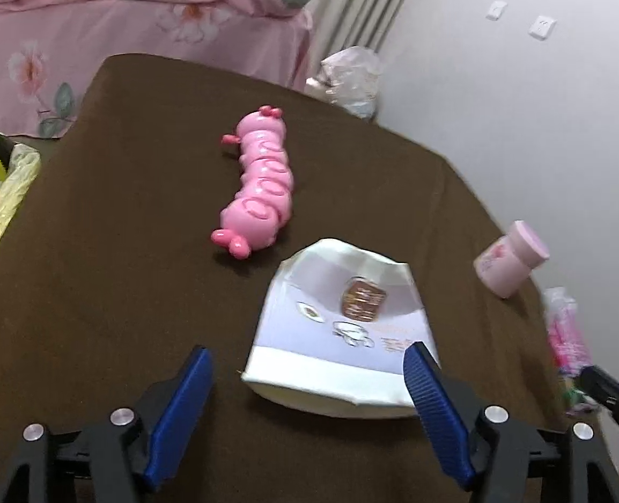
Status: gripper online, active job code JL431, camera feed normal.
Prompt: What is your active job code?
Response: My active job code is JL431.

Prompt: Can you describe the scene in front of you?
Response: I see a dark brown surface with a pink segmented toy, a squashed white paper cup and a small pink container on it. My gripper's blue-padded fingers are at the bottom of the view. Behind the surface are pink floral fabric, a crumpled whitish plastic bag and a pale wall.

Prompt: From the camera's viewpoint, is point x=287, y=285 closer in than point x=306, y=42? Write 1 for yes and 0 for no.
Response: 1

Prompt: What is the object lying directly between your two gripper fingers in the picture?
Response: It is a squashed white paper cup with small printed pictures on it.

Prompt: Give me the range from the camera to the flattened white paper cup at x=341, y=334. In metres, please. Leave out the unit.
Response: 0.146

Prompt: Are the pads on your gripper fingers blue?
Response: Yes, they are blue.

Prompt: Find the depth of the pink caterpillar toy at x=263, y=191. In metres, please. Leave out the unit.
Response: 0.188

